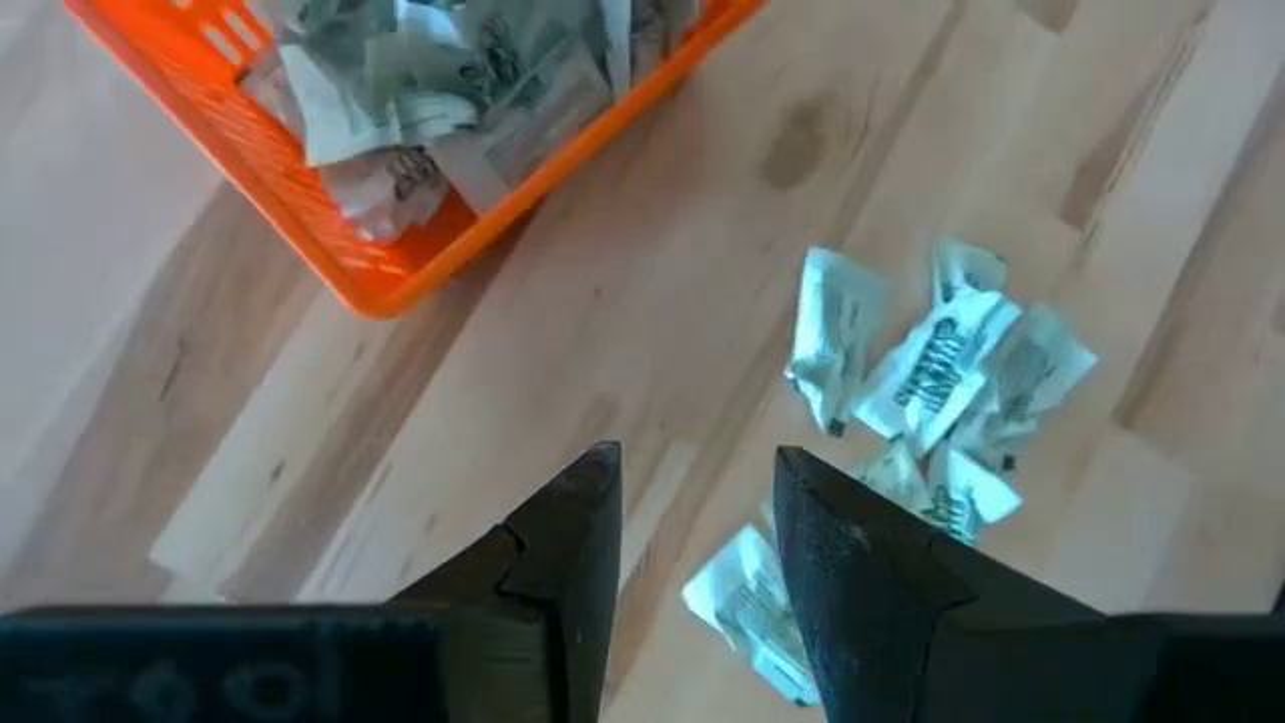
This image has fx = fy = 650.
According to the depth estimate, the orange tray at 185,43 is 17.2 cm from the camera.
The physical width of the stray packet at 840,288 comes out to 2.7 cm.
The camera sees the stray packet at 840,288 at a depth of 22.4 cm.
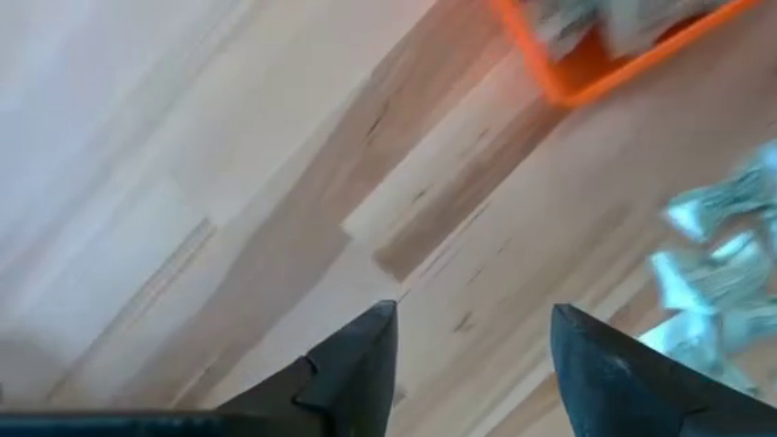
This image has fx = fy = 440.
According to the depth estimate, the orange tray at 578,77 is 21.6 cm from the camera.
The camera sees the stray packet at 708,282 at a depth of 20.8 cm.
